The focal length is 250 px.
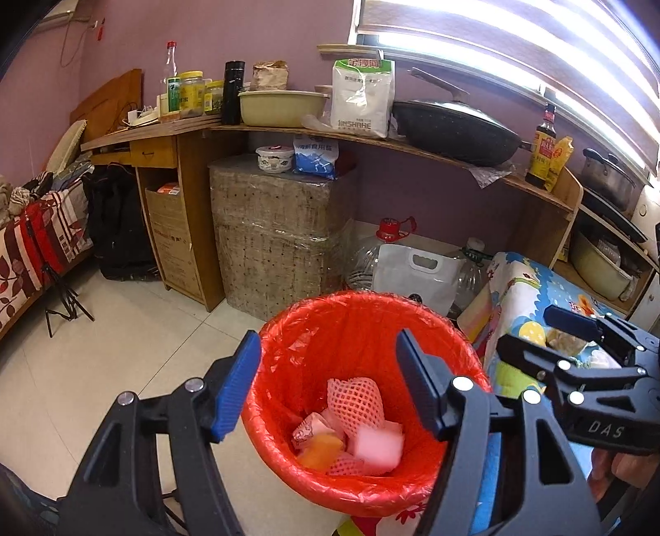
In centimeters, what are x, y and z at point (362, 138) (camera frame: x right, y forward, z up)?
(7.6, 51.3, 29.8)

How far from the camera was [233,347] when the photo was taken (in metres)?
0.832

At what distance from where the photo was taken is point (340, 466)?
288mm

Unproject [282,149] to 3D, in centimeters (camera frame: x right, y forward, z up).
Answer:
(-11.7, 58.7, 30.9)

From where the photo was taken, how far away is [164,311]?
0.901 m

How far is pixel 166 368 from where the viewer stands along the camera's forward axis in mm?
706

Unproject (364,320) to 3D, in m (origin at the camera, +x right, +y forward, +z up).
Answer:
(0.049, 0.350, -0.069)

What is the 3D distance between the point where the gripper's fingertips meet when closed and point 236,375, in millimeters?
57

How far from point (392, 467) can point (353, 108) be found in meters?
0.671

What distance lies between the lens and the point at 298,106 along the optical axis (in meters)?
0.509

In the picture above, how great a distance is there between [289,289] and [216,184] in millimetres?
396

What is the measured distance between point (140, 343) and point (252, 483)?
0.665 m

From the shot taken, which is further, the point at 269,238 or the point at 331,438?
the point at 269,238

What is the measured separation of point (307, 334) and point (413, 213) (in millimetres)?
674

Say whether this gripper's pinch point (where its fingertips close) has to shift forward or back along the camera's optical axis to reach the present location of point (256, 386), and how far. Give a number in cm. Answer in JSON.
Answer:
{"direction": "forward", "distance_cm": 9.5}

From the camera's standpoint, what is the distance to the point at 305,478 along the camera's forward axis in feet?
0.498

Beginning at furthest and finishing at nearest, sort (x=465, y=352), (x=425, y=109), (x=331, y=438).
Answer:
(x=425, y=109) > (x=331, y=438) > (x=465, y=352)

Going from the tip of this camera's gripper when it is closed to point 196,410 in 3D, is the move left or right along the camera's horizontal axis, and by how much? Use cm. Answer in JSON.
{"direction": "left", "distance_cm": 4.1}

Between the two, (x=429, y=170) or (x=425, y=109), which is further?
(x=429, y=170)

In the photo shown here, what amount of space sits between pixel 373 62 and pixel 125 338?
1.227 meters

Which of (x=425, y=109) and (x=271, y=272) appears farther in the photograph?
(x=271, y=272)

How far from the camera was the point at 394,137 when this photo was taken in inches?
21.66

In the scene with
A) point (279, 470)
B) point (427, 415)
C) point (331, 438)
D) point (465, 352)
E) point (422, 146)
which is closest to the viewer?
point (427, 415)

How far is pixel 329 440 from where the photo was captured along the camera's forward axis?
0.977 feet

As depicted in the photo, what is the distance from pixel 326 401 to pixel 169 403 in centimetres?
36.4

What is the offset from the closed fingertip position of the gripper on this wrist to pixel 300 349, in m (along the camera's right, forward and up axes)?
(-0.035, 0.175, -0.062)

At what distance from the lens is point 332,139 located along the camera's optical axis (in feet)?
1.912
